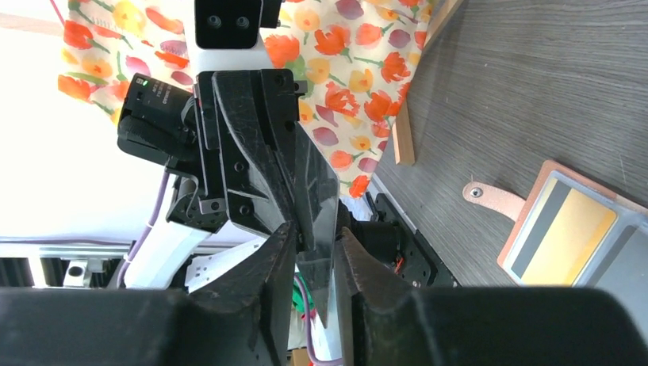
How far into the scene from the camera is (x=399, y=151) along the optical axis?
19.01 inches

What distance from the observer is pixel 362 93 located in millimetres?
404

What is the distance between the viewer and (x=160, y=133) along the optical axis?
29.0 centimetres

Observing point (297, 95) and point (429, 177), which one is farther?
point (429, 177)

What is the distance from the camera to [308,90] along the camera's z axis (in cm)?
40.2

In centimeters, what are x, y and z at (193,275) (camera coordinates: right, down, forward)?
(-19.5, 13.8, 50.5)

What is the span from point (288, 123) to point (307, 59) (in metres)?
0.192

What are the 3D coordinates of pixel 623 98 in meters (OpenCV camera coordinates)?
(0.194, -0.055, 0.223)

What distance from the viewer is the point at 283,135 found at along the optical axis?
211mm

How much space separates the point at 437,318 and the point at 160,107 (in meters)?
0.301

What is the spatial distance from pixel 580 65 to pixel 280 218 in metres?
0.246

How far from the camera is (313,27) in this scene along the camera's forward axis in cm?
36.5

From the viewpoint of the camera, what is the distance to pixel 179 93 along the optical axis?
0.293 metres

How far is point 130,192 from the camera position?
27.37 inches

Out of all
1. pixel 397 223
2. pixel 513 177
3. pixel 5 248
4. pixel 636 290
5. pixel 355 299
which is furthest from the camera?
pixel 5 248

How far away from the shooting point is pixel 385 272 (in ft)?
0.294

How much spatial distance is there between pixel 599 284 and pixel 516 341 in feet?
0.855

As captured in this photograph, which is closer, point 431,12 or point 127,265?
point 431,12

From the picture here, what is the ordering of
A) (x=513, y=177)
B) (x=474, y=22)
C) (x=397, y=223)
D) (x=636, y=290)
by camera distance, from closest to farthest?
(x=636, y=290)
(x=513, y=177)
(x=474, y=22)
(x=397, y=223)

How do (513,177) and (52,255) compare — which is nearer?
(513,177)

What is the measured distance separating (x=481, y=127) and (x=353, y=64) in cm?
15.4

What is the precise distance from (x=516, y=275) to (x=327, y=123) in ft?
0.830

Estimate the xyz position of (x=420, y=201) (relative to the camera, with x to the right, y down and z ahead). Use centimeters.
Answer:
(12.9, 2.5, 45.7)
